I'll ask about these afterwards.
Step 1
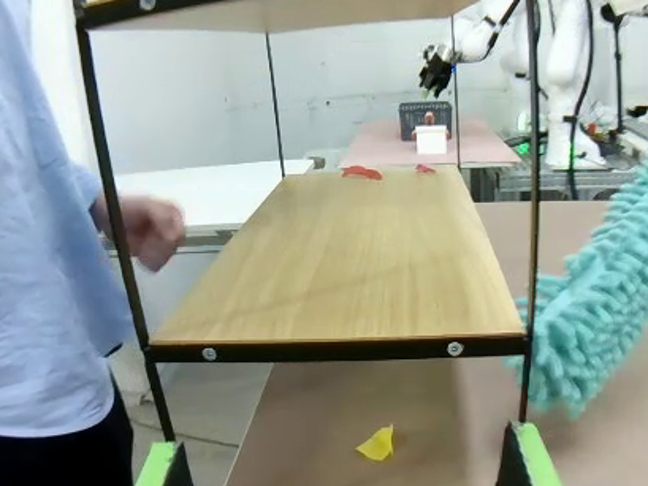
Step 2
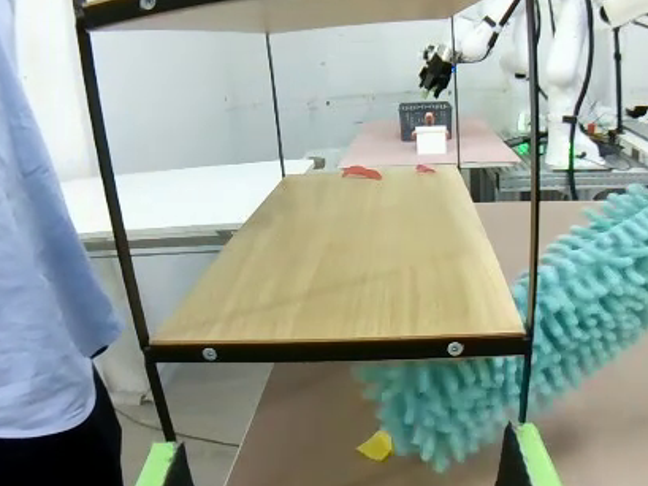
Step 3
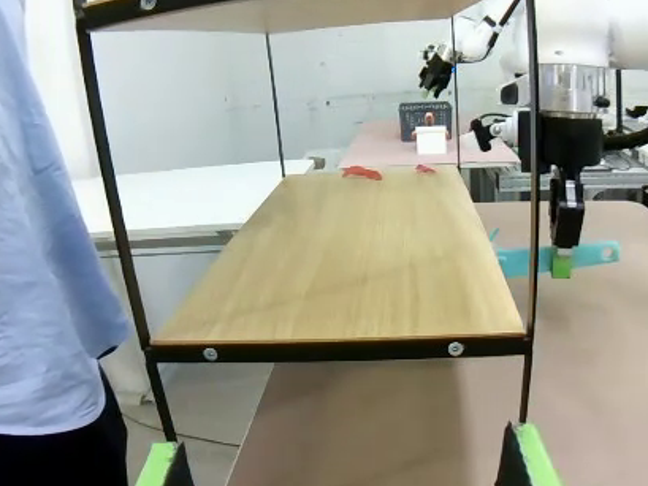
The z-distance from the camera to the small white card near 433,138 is 202.4 cm.
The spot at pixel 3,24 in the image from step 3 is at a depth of 48.8 cm.
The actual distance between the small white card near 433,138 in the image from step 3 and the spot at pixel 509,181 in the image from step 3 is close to 31.3 cm.
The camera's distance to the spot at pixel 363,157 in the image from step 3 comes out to 200.4 cm.
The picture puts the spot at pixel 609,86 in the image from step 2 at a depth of 265.2 cm.
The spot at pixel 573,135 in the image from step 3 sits 53.6 cm from the camera.
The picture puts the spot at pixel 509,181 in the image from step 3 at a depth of 192.8 cm.
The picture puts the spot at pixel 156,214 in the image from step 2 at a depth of 121.2 cm.
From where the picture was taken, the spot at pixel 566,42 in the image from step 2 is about 171.4 cm away.
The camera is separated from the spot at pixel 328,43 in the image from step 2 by 344.8 cm.
